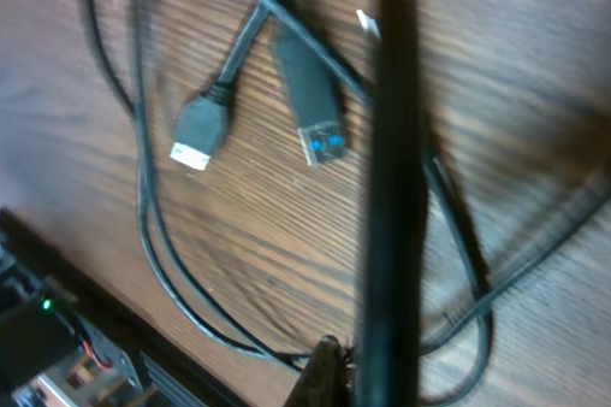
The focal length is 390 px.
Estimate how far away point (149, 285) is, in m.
0.297
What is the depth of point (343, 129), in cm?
12.3
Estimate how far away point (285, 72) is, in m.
0.118
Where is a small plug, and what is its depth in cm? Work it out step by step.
Pixel: (201, 131)
Opposite edges: (181, 112), (226, 134)
Apparent size = √((226 − 181)² + (134 − 112)²) = 50 px
Actual size ≈ 1.9 cm
Depth = focal length × actual size ÷ apparent size = 390 × 1.9 ÷ 50 = 14.8 cm
